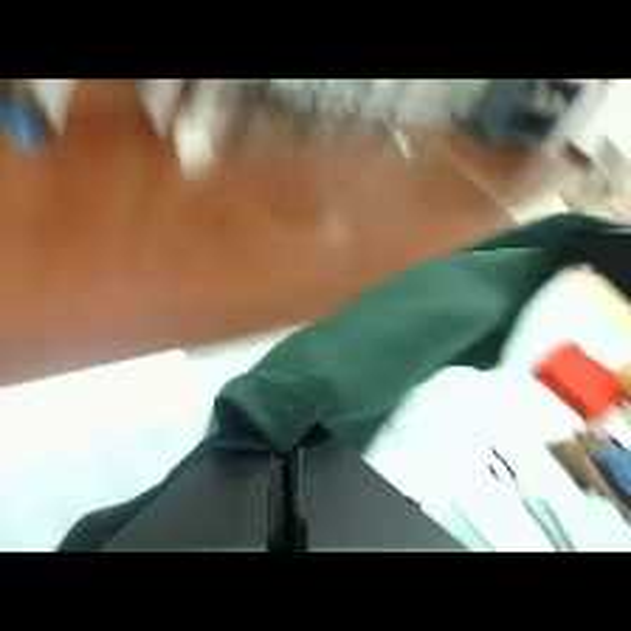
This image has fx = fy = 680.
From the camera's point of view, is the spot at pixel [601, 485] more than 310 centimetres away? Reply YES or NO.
NO
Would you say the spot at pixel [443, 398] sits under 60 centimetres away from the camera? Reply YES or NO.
NO
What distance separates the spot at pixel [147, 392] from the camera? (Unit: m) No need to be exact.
About 0.95 metres from the camera.
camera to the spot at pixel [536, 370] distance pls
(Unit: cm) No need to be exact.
About 153 centimetres.
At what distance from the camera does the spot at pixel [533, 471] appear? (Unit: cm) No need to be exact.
123 centimetres.
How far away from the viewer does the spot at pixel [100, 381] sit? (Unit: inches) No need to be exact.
The depth is 37 inches.
